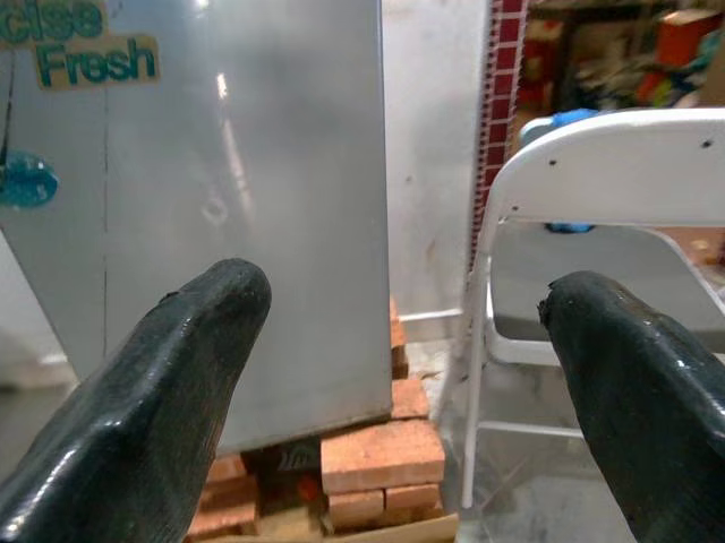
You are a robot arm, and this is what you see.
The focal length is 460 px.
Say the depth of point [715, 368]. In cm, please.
6.4 cm
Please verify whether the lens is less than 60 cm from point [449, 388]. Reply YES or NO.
NO
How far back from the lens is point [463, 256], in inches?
45.2 in
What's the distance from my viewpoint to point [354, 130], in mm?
530 mm
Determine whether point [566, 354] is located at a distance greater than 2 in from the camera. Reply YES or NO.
YES
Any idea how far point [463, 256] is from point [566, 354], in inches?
42.4 in
